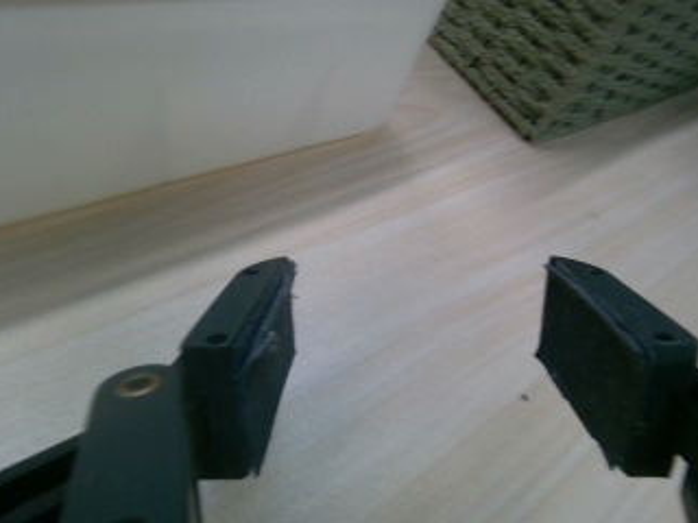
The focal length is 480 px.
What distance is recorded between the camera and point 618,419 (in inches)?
2.87

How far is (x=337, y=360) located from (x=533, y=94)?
17.4 cm

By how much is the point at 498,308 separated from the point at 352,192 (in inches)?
2.84

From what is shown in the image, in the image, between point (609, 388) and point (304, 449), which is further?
point (304, 449)

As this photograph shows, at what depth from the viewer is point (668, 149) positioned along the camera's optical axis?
292 millimetres

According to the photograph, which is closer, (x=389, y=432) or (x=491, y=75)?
(x=389, y=432)

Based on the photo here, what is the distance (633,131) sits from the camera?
290 millimetres

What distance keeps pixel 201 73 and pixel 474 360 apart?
12.4cm

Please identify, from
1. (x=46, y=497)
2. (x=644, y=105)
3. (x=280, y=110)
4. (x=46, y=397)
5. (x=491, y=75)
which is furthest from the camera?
(x=644, y=105)

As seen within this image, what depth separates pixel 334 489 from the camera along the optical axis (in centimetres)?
12.6

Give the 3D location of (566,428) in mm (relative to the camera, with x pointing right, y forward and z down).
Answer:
(74, 156, 57)

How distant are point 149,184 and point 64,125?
0.122ft

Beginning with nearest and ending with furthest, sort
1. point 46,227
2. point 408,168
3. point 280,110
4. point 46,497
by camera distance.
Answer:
point 46,497, point 46,227, point 280,110, point 408,168

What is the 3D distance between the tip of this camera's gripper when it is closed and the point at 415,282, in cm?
6.0

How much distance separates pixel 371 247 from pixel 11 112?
0.11 metres

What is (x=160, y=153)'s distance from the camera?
150 millimetres

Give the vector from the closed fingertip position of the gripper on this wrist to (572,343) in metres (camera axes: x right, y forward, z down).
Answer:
(0.026, -0.027, 0.008)

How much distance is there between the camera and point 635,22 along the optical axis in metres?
0.20

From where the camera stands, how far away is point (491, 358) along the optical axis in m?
0.16

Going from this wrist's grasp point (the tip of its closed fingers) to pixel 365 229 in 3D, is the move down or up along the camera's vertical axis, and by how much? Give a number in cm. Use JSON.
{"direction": "up", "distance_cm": 2.0}

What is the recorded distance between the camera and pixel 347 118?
0.19 meters

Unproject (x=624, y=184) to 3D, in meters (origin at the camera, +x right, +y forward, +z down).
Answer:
(0.154, 0.254, -0.043)

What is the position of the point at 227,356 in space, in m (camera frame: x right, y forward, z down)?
(-0.017, 0.068, 0.013)

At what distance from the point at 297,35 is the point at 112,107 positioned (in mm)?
56

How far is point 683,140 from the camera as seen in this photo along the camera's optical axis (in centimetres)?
30.5

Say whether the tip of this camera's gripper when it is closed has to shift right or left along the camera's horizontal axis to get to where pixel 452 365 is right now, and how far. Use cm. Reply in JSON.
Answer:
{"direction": "right", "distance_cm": 1.9}

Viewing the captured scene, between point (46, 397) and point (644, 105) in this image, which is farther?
point (644, 105)
